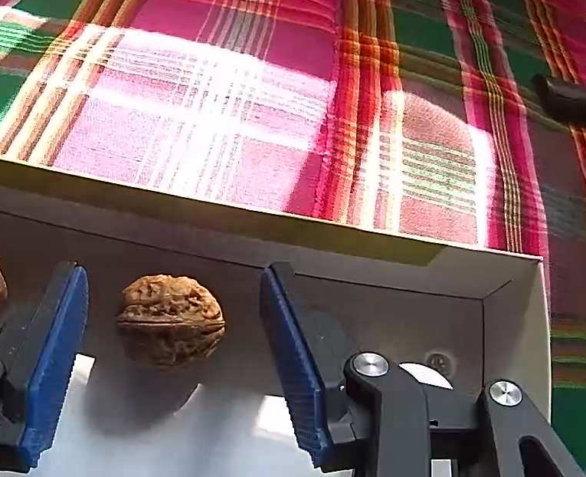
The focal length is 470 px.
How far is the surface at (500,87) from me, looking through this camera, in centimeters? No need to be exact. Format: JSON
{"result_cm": 23}
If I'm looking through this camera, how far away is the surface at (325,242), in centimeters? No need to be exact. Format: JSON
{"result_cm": 13}
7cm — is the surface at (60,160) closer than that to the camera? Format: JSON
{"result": false}
